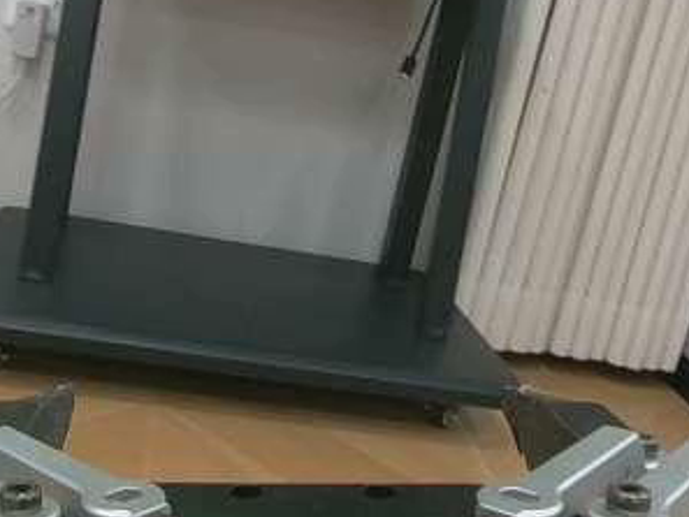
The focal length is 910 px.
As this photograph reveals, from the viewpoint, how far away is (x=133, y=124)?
1386 mm

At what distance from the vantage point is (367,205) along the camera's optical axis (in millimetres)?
1491

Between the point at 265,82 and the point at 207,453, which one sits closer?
the point at 207,453

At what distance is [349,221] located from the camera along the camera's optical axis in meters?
1.494

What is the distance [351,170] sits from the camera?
1.469 m

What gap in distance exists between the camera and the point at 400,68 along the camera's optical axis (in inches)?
50.93

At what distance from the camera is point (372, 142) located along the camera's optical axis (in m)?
1.459

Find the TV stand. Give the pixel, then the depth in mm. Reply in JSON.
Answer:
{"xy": [212, 293], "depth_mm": 1198}

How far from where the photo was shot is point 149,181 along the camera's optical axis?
1.418 metres

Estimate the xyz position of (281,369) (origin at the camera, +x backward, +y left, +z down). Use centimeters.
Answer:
(-105.5, 7.4, 12.7)

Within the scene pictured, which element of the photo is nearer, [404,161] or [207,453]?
[207,453]

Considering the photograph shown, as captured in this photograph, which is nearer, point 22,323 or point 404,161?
point 22,323

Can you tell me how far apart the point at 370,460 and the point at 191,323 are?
26.2 cm

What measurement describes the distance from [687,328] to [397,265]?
0.481 metres

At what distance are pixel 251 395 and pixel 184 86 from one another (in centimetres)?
51.9

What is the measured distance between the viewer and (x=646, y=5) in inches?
51.81

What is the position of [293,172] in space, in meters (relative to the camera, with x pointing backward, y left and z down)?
(-1.453, 0.084, -0.139)

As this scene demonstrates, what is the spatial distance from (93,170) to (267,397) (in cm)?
49.5
